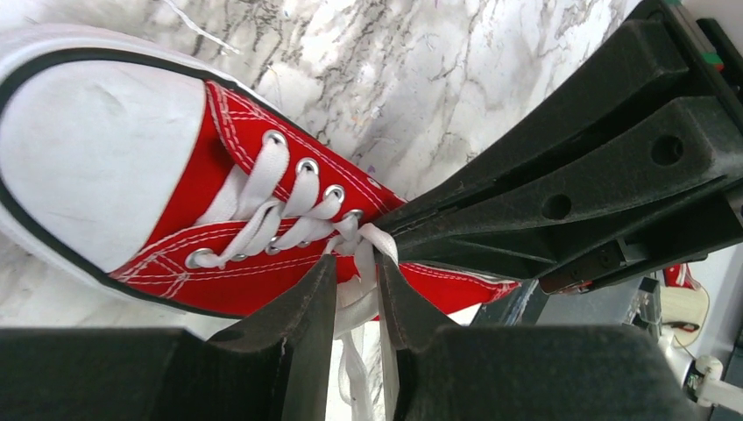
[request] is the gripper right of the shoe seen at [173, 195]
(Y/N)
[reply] Y.
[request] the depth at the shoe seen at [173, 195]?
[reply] 4.6 inches.
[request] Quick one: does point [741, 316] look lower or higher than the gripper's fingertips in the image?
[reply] Lower.
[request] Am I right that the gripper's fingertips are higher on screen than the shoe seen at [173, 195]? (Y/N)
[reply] N.
